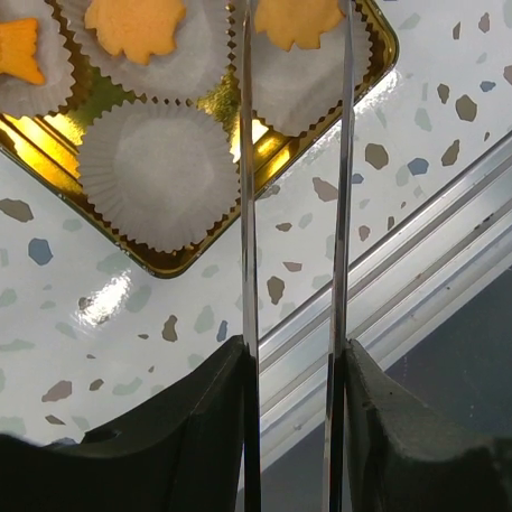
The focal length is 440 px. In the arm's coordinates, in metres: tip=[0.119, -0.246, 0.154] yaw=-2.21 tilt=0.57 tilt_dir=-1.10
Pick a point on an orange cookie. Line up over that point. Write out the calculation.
Orange cookie: at (290, 21)
Going straight down, the gripper lands at: (243, 241)
Error right in the picture ≈ 0.019 m
Error up in the picture ≈ 0.113 m
Picture right, in the arm's axes = (cos(yaw), sin(yaw)) = (cos(-2.21), sin(-2.21)) = (-0.597, -0.803)
Picture up, in the arm's axes = (-sin(yaw), cos(yaw)) = (0.803, -0.597)
Move = error right × picture right + error up × picture up = 0.019 × (-0.597, -0.803) + 0.113 × (0.803, -0.597) = (0.079, -0.083) m
Target = tip + move = (0.119, -0.246) + (0.079, -0.083) = (0.198, -0.329) m
Length of the move = √(0.079² + (-0.083)²) = 0.115 m
Lined up before moving (within 0.02 m)? 0.115 ≥ 0.02, so no
